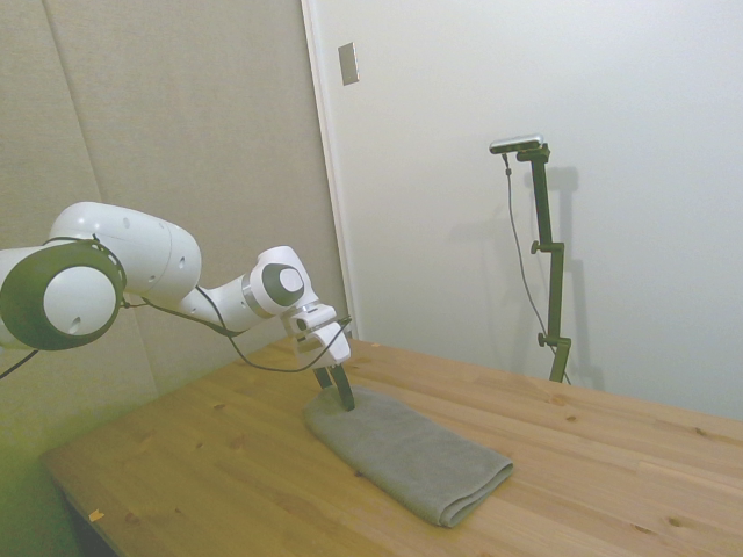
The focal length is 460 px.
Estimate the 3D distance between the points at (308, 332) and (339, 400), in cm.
18.6
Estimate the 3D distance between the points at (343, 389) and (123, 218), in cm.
49.6
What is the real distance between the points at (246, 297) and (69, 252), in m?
0.37
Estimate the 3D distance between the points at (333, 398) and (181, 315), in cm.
35.8
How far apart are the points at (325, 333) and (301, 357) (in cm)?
16.6
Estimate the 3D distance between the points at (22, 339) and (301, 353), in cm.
57.0
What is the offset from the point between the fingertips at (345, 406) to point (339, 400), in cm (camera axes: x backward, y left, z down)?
-3.3, 1.4, -0.3
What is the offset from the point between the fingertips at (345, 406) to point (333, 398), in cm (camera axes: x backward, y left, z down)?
-2.9, 2.6, -0.9
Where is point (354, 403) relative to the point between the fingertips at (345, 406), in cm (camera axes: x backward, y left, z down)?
3.4, -2.0, -1.6
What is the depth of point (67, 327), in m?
0.44
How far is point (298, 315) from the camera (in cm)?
88.4
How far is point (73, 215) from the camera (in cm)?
52.7
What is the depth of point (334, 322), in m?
0.86
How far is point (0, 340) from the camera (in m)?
0.46
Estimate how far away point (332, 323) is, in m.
0.86
